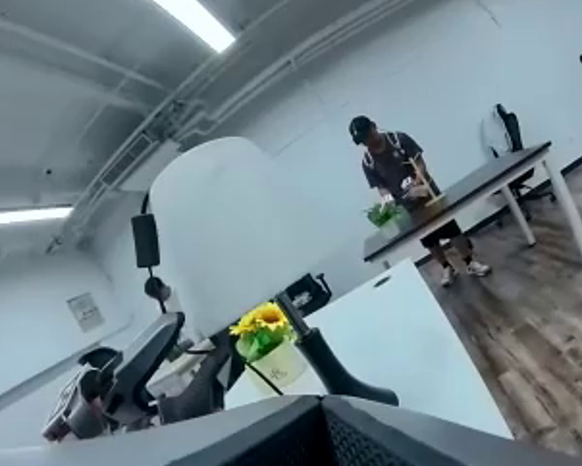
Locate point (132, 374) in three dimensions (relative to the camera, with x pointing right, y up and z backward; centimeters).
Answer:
(-15.2, -13.0, -24.2)

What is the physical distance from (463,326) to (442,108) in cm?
260.8

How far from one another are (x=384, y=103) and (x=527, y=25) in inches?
84.75

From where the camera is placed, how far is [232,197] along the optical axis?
28.0cm

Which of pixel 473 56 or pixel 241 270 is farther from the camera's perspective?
pixel 473 56

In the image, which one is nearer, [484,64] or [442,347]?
[442,347]

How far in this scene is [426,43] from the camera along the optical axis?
298.4cm

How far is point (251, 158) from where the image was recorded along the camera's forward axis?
308mm

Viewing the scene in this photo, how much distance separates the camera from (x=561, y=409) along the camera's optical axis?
681mm

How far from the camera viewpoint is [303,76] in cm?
348.8

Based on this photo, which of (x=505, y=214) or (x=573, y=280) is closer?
(x=573, y=280)

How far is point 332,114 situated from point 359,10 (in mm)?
1226

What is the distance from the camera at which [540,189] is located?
100.53 inches

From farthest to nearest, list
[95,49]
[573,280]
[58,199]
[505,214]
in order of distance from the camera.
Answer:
1. [58,199]
2. [505,214]
3. [95,49]
4. [573,280]

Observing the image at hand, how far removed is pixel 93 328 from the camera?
13.279 feet

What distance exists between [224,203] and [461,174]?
11.495ft

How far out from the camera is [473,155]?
2981 mm

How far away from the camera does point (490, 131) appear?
273.9 centimetres

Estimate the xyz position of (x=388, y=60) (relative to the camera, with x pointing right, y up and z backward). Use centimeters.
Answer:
(113.0, 210.6, -315.8)

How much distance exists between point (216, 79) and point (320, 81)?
1273 millimetres

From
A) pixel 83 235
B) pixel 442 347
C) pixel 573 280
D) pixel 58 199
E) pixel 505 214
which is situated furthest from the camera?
pixel 83 235

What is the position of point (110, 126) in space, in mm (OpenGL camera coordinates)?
(-2258, 1347, -3321)

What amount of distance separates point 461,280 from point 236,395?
7.031ft
